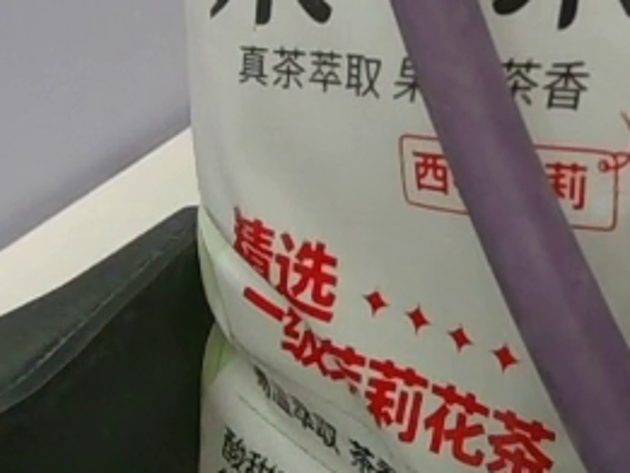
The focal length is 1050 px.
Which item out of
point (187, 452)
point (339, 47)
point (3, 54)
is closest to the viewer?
point (339, 47)

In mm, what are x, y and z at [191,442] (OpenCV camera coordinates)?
(-14, 25, 134)

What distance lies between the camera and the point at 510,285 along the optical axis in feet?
0.272

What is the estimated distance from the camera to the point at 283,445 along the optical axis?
116 millimetres

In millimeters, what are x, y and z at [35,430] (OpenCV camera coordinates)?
(-22, 15, 92)

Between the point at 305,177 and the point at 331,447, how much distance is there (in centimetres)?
2.9

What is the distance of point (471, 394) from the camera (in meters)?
0.099

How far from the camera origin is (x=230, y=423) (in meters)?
0.121

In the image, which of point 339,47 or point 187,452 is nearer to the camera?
point 339,47

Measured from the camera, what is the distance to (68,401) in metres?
0.098

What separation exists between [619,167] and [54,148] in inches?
27.61

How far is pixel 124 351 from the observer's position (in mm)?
111

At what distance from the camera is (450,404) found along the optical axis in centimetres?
10.1

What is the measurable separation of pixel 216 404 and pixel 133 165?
2.232 ft

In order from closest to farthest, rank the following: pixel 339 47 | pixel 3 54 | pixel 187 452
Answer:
1. pixel 339 47
2. pixel 187 452
3. pixel 3 54

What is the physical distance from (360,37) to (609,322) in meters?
0.034

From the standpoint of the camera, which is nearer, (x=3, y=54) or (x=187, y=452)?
(x=187, y=452)

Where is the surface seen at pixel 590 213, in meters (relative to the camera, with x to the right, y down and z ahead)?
(0.023, -0.002, 0.087)

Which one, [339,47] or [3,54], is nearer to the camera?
[339,47]

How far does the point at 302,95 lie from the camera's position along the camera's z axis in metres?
0.100

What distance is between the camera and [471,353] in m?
0.098
